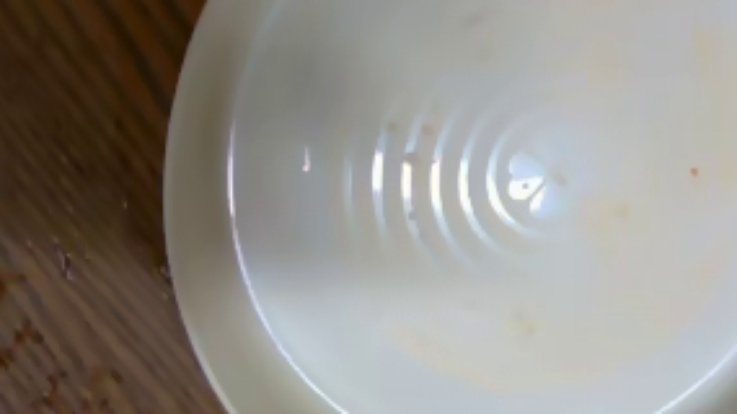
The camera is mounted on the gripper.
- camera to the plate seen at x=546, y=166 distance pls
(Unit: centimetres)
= 21.7
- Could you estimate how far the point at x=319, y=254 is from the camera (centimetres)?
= 21.0
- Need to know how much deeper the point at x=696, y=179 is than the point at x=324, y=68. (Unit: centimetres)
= 3.0
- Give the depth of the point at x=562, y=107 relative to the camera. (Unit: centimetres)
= 21.4
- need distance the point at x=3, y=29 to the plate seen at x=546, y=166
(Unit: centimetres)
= 13.5
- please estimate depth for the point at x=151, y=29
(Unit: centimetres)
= 19.0
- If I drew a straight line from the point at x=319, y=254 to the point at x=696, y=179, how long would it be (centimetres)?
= 10.4
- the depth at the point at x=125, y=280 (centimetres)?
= 20.4
